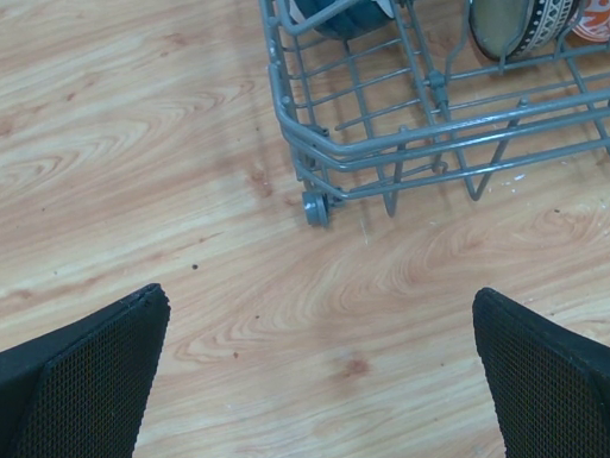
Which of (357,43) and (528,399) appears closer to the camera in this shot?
(528,399)

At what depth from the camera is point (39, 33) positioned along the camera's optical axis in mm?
524

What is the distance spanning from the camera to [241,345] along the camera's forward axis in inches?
15.02

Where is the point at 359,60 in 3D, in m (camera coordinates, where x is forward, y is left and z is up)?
(0.465, -0.050, 0.153)

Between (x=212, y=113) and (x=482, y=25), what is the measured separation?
0.791 ft

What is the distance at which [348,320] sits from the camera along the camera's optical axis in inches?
14.89

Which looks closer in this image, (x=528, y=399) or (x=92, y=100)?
(x=528, y=399)

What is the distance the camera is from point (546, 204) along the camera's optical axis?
393mm

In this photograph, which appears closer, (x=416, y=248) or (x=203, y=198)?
(x=416, y=248)

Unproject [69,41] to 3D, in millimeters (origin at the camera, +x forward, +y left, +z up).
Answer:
(515, 234, 187)

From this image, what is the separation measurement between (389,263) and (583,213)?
15.5cm

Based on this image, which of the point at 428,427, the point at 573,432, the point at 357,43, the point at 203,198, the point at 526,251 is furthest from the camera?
the point at 357,43

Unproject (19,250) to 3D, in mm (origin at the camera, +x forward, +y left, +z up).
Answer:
(434, 238, -18)

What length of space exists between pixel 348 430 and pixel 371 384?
0.112 ft

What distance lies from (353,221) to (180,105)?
19.6 cm

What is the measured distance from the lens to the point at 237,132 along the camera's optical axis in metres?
0.45

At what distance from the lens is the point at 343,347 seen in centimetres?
37.2

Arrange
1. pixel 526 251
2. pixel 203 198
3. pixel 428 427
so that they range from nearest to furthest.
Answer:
pixel 428 427 < pixel 526 251 < pixel 203 198

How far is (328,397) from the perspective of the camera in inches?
14.18

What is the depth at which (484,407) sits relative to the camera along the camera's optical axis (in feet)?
1.13

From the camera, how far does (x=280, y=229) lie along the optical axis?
41.3 cm

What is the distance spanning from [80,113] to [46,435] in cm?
44.8

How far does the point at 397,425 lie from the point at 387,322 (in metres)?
0.07
